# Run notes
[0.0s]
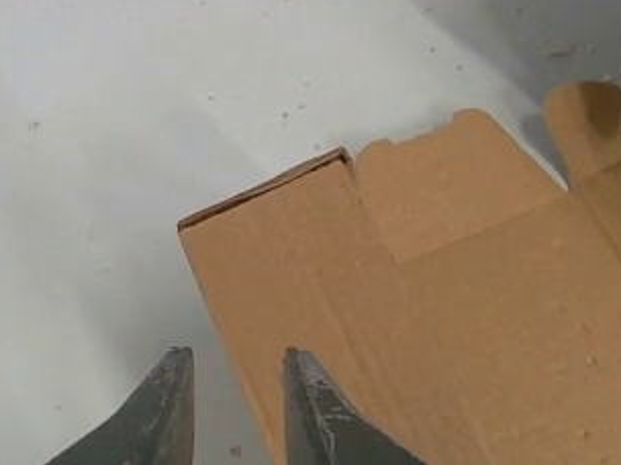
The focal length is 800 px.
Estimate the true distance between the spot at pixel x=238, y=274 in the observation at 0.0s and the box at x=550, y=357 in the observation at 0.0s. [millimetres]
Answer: 139mm
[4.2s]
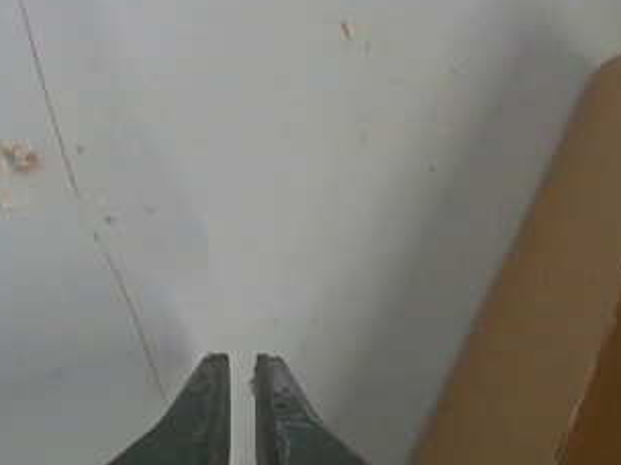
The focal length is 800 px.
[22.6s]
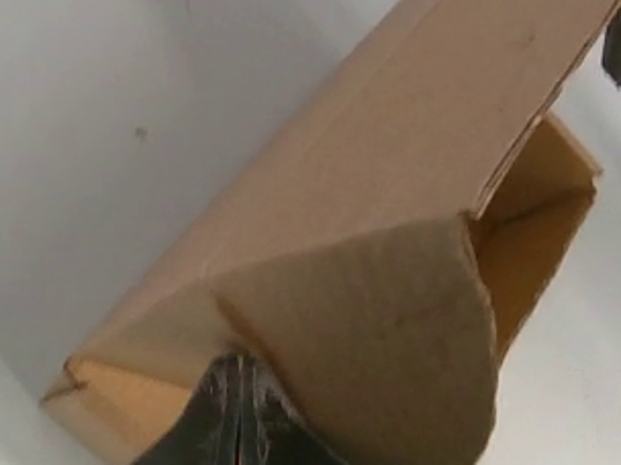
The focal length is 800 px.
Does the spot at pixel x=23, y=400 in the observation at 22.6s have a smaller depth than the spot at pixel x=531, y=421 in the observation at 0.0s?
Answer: Yep
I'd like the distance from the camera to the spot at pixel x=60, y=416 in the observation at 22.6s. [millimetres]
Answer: 223mm
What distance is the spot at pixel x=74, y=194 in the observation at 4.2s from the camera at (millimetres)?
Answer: 165mm
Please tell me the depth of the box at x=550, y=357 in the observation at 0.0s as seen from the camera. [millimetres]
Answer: 293mm
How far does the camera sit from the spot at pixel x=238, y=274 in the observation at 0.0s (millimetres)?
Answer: 209mm
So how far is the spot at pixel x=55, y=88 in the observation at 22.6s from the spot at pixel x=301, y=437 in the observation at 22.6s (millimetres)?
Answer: 190mm
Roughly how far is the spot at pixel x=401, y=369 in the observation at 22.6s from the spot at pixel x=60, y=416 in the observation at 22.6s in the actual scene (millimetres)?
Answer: 147mm
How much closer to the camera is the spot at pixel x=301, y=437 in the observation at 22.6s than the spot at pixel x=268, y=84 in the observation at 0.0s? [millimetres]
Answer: 246mm
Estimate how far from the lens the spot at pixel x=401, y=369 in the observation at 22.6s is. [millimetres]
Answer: 108mm
